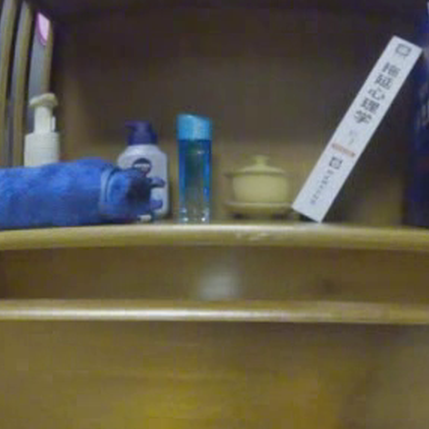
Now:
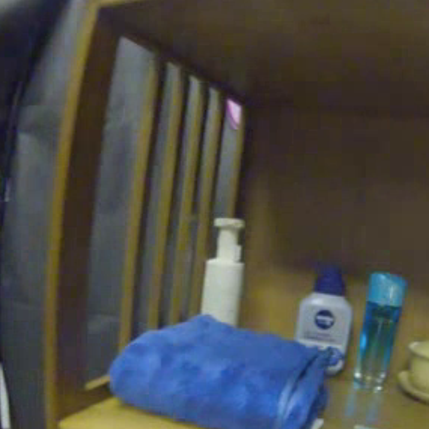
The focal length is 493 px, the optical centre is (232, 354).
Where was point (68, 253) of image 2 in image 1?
out of view
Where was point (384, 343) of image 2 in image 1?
[202, 176]
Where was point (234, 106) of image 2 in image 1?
[44, 20]
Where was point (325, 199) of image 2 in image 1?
[125, 81]
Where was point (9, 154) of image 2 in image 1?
out of view
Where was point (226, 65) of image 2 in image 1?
out of view
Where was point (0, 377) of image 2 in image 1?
out of view
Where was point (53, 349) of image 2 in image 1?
out of view
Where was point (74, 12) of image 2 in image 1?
out of view
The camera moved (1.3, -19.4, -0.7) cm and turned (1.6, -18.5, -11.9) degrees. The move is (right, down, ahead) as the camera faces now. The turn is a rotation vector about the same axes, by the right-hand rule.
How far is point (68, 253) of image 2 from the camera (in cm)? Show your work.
Match in image 1: out of view, so can't triangulate
Depth ~ 34.4 cm
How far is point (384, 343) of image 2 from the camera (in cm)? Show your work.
Match in image 1: (202, 176)
Lens distortion: too large to triangulate
Depth ~ 54.0 cm
